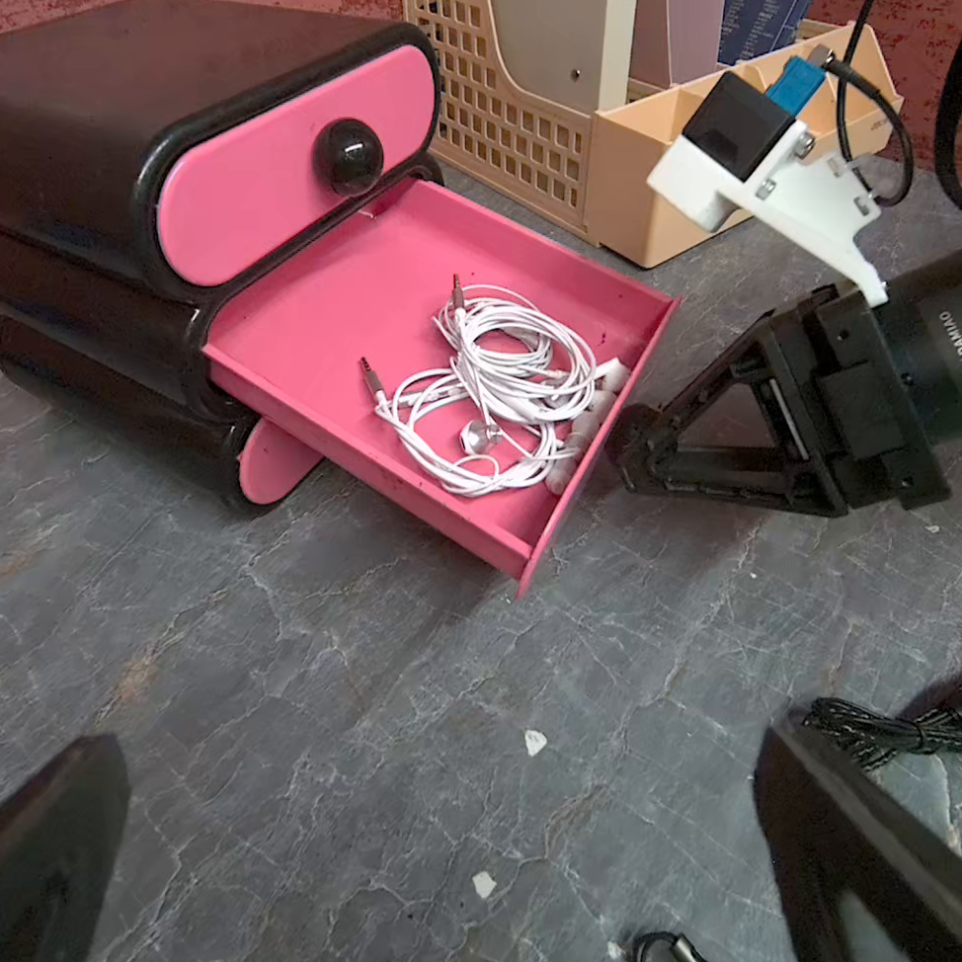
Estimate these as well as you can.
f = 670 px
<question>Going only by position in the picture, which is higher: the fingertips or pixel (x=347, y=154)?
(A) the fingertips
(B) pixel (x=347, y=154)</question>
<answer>B</answer>
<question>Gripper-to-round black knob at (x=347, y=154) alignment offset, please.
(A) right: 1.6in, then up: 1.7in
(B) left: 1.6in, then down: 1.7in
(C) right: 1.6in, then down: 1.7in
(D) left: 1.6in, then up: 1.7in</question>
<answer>D</answer>
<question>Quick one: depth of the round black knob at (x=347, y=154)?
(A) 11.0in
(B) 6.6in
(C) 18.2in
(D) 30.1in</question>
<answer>A</answer>
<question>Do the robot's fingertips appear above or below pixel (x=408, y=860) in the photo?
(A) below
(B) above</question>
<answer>B</answer>
